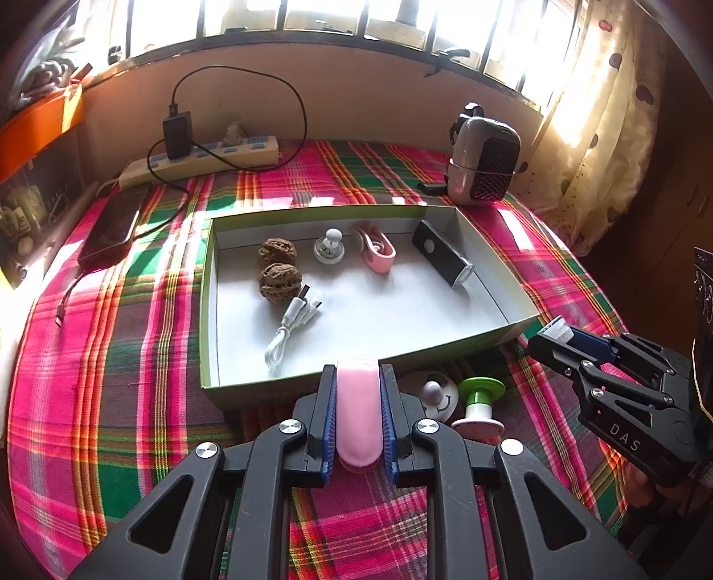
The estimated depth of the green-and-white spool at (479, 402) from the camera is 15 cm.
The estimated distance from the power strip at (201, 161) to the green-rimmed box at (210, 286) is 26 cm.
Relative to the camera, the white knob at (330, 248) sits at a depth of 22 cm.
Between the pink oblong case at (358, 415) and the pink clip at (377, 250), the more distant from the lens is the pink clip.
